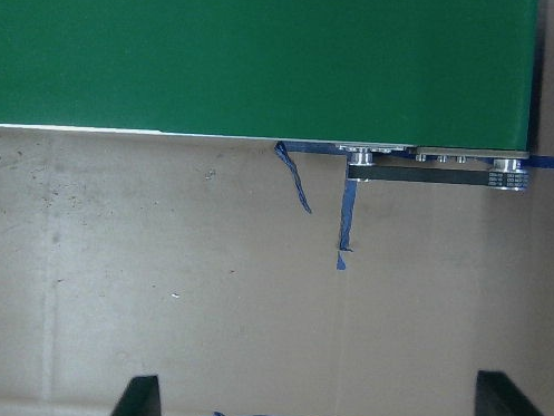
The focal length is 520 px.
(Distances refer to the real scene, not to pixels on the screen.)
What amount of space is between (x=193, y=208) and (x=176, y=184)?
24mm

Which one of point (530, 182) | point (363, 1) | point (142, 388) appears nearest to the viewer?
point (142, 388)

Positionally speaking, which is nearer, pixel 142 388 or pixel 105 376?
pixel 142 388

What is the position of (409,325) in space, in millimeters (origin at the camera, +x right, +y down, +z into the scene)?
(113, 99, 442)

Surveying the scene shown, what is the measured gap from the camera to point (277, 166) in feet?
1.407

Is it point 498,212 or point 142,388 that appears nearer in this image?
point 142,388

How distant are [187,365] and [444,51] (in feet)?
1.057

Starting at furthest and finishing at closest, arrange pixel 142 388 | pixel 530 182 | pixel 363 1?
pixel 530 182, pixel 363 1, pixel 142 388

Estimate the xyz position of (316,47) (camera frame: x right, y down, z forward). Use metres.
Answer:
(0.027, -0.110, 0.354)

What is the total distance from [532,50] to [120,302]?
0.373 m

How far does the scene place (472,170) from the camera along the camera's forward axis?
1.190ft

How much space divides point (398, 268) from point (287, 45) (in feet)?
0.676

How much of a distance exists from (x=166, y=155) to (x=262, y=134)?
108 millimetres

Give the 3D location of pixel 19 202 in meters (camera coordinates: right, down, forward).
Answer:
(-0.216, -0.005, 0.433)

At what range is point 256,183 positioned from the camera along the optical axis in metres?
0.431

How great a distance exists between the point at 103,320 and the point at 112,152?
14.3 centimetres

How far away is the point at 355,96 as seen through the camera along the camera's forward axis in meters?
0.356

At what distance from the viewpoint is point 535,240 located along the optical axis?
43.4 cm

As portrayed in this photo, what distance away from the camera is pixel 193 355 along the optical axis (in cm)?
44.5

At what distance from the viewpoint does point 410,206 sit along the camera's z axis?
43.2 centimetres

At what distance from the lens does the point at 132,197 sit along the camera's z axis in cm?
43.2

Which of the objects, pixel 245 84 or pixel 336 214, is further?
pixel 336 214

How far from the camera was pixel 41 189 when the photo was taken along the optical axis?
1.416ft
